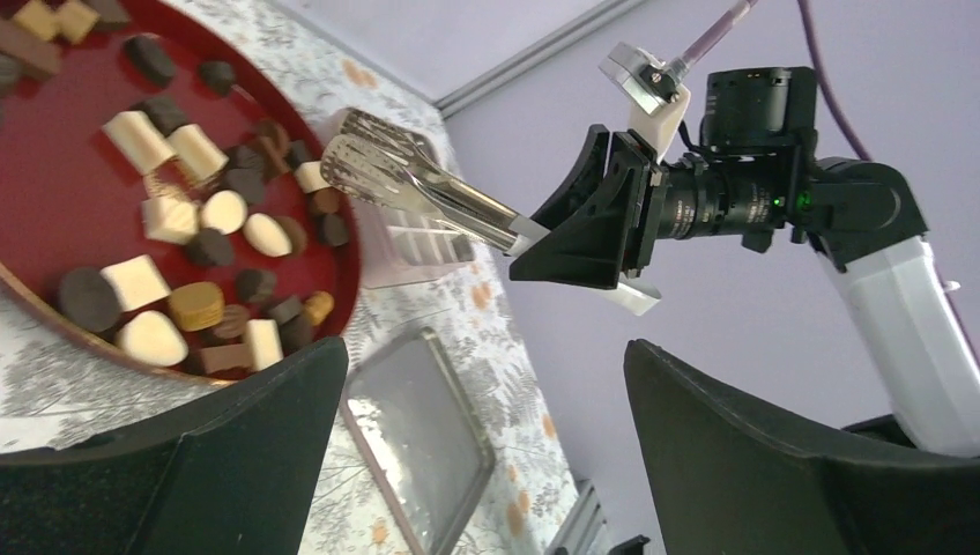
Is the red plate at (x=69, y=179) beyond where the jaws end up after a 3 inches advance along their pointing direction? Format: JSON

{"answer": true}

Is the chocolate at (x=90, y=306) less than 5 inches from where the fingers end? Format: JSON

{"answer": false}

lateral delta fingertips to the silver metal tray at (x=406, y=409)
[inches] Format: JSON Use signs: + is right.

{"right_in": -3.3}

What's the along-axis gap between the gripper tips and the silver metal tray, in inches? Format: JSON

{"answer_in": 5.4}

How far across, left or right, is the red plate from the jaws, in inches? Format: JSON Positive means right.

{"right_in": -9.6}

